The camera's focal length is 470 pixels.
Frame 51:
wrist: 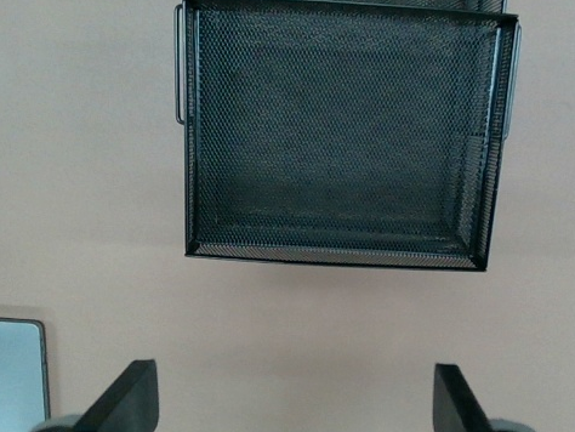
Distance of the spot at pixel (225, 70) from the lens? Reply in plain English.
41 centimeters.

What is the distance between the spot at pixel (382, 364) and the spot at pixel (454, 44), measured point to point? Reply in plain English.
That's roughly 38 centimeters.

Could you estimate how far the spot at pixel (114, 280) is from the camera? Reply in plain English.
That's 57 centimeters.

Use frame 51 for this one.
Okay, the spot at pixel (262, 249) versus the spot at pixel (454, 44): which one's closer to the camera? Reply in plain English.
Pretty sure it's the spot at pixel (262, 249).

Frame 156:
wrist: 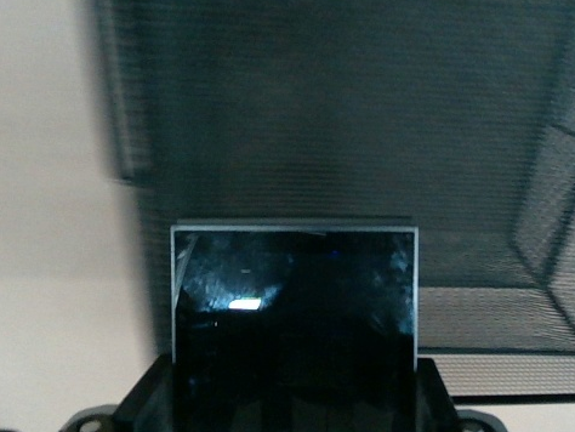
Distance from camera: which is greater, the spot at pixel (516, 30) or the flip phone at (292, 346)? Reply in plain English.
It would be the spot at pixel (516, 30).

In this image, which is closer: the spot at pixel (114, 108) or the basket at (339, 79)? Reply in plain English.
Pretty sure it's the spot at pixel (114, 108).

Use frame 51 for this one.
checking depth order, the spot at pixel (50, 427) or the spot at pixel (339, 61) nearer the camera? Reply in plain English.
Pretty sure it's the spot at pixel (50, 427).

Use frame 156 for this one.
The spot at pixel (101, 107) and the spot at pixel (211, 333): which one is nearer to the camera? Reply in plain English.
Going with the spot at pixel (211, 333).

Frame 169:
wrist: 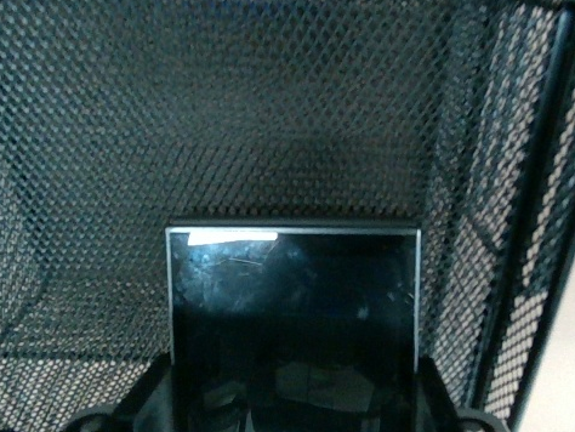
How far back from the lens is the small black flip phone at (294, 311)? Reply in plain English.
Somewhere near 14 centimeters.

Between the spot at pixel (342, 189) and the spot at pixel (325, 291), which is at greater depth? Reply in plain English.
That's the spot at pixel (342, 189).

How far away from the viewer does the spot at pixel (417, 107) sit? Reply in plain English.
25 centimeters, roughly.

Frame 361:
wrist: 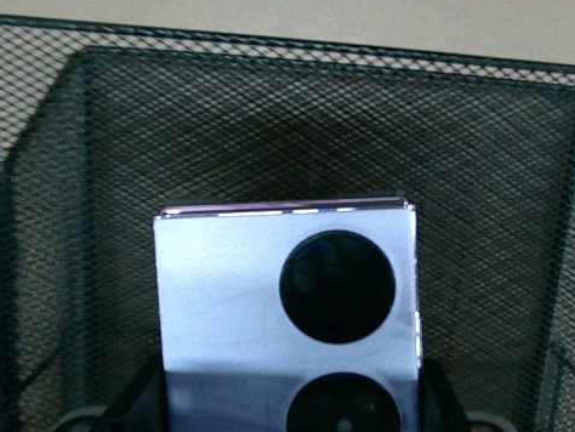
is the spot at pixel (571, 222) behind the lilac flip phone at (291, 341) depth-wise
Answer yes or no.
Yes

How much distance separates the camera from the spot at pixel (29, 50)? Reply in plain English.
About 19 centimeters.

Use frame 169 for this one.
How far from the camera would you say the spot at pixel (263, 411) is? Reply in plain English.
14 centimeters or so.

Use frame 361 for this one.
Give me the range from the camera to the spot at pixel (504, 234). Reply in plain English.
Around 23 centimeters.

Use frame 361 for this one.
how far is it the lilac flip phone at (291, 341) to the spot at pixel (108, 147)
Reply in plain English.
Around 14 centimeters, point to point.

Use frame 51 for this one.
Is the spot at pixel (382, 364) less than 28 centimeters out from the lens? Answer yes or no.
No

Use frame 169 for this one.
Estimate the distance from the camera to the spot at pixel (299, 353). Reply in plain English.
Roughly 14 centimeters from the viewpoint.

